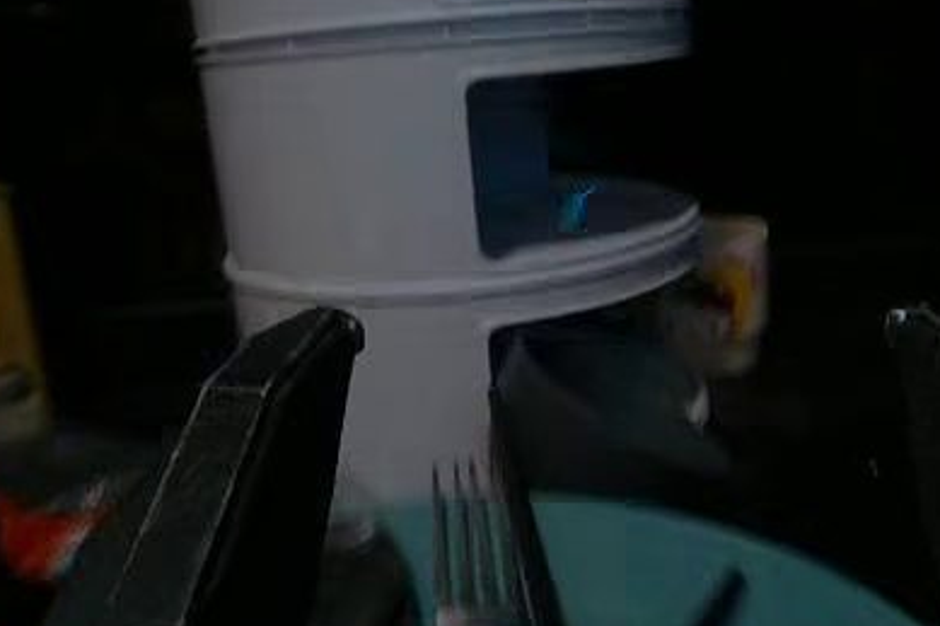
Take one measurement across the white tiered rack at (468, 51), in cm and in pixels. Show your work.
Real span ~ 21.6 cm
Endpoints: (204, 82), (686, 27)
Apparent span = sqrt((686 - 204)**2 + (82 - 27)**2) = 485 px
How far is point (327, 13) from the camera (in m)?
0.384
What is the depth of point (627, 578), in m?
0.254
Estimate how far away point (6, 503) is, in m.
0.394
